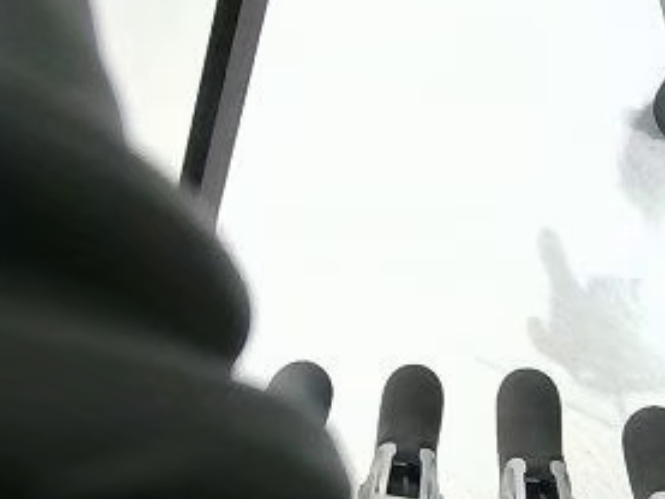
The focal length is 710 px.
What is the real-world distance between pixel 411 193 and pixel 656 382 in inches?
10.27

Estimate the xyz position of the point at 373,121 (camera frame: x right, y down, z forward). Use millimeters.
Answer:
(36, -108, 641)

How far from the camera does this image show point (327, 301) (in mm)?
684

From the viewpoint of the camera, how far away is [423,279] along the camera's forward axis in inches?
25.02

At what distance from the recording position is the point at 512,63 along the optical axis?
58.0cm

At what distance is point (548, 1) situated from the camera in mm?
562

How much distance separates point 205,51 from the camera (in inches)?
24.07

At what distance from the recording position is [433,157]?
2.035 ft

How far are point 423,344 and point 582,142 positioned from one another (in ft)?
0.71

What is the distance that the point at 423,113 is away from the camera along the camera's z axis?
62.0cm

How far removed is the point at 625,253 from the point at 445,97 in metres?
0.19

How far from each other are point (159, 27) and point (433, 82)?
213 mm

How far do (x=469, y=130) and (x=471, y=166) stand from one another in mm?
28

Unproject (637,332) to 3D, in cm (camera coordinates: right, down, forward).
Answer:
(24.5, 6.5, 55.3)

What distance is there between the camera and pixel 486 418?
618 millimetres

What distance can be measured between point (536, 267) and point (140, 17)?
35.0 cm

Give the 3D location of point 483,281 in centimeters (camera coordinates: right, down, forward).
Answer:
(13.0, 2.7, 60.9)

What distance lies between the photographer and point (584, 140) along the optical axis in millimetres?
561
